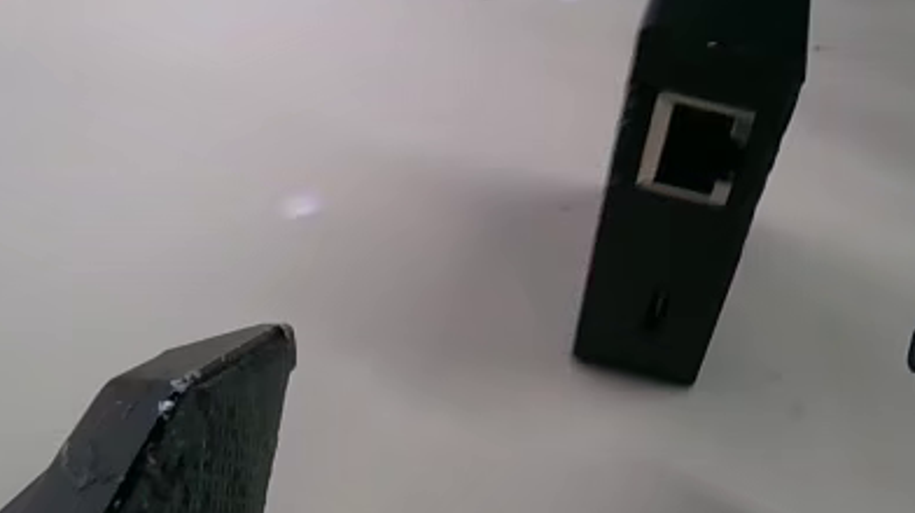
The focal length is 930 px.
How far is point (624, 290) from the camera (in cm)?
13.0
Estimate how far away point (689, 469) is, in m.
0.129
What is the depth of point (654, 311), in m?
0.130
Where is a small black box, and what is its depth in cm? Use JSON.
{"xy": [720, 47], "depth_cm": 10.9}
